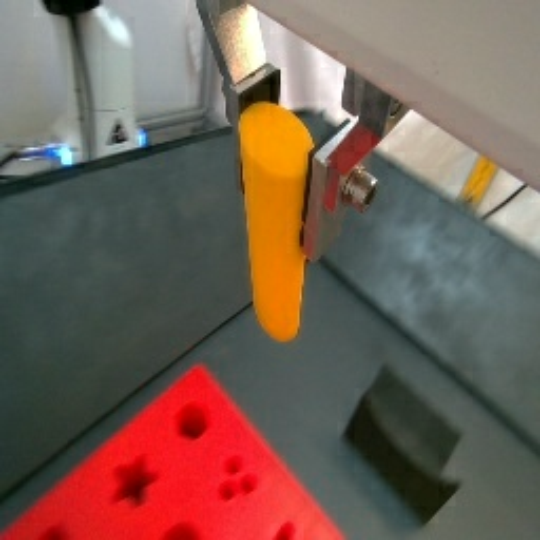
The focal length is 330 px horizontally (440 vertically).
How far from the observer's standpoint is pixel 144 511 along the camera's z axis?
0.294m

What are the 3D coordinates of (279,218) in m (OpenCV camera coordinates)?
(0.006, -0.016, 0.128)

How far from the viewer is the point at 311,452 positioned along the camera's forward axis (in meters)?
0.418

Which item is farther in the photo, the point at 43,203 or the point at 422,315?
the point at 422,315

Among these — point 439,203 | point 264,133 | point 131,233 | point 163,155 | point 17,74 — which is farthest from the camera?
point 17,74

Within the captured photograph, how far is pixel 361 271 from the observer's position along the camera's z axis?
63.4cm

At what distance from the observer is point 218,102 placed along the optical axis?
1.039 metres

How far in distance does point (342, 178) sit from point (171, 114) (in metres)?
1.009

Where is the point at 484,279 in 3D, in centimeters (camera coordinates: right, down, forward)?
(37.9, 0.9, 56.3)

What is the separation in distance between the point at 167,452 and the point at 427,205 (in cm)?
54.9

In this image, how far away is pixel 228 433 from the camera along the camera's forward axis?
1.165 ft

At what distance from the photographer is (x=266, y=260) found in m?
0.148

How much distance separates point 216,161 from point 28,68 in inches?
18.74

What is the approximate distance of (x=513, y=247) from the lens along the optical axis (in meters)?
0.561

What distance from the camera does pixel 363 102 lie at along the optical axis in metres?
0.103

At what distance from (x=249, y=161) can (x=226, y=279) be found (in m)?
0.402

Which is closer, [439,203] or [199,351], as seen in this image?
[199,351]

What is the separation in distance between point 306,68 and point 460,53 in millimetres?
828

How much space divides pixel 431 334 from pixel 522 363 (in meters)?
0.133

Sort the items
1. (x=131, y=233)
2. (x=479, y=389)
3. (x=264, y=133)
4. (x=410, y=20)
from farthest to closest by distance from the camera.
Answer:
(x=479, y=389)
(x=131, y=233)
(x=264, y=133)
(x=410, y=20)

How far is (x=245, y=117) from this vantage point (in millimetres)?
126

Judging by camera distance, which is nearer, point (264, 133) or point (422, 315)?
point (264, 133)

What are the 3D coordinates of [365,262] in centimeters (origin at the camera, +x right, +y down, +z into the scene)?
(19.6, -1.4, 63.4)
